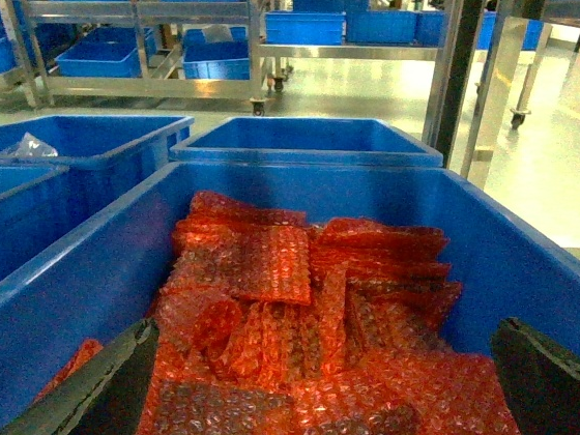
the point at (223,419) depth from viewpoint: 8.9 in
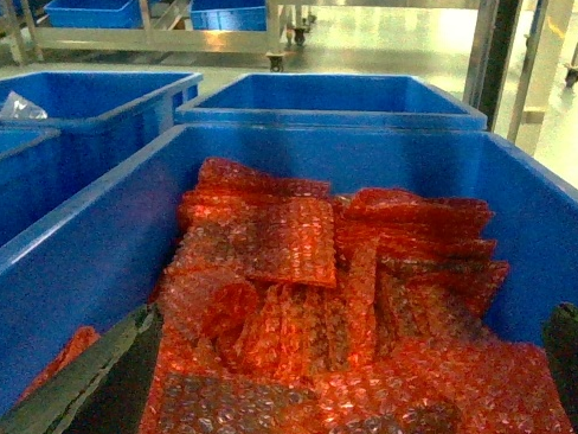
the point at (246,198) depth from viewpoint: 18.8 in
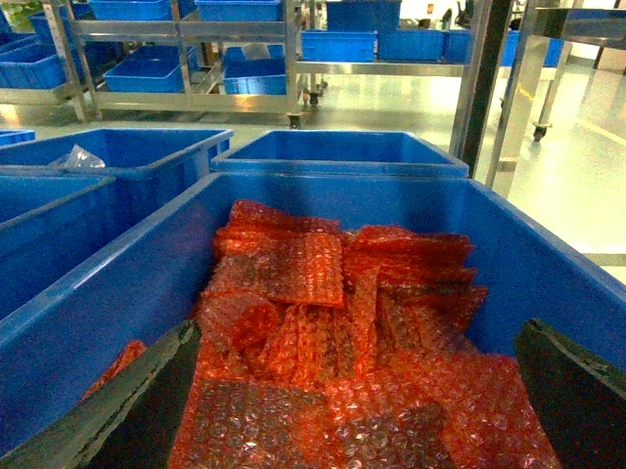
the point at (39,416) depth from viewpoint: 8.1 in
